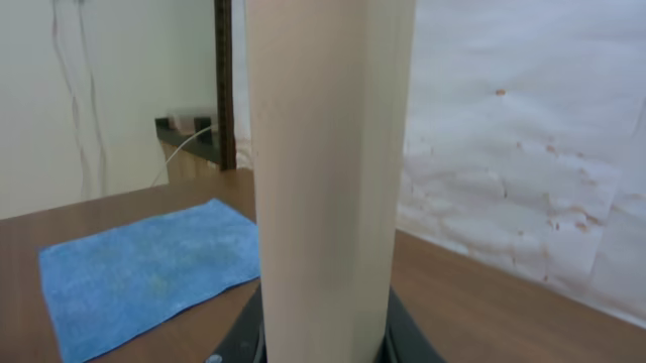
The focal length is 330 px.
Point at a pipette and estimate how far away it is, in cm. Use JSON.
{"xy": [328, 171], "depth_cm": 5.6}
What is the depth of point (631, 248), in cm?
37.3
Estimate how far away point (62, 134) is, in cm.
133.8
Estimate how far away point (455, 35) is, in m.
0.472
